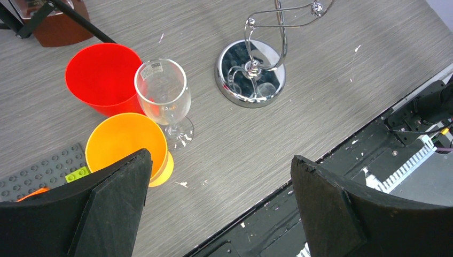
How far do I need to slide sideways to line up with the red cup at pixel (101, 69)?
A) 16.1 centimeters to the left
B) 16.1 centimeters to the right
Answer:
A) 16.1 centimeters to the left
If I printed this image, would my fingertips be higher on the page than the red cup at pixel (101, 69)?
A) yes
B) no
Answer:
B) no
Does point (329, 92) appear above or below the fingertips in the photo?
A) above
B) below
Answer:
A) above
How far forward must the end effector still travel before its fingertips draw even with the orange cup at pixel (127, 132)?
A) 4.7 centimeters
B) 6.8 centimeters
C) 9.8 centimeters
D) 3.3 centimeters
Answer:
C) 9.8 centimeters
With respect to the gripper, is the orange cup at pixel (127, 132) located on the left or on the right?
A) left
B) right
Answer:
A) left
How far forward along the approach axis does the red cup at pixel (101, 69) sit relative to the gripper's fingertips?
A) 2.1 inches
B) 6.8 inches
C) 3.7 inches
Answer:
B) 6.8 inches
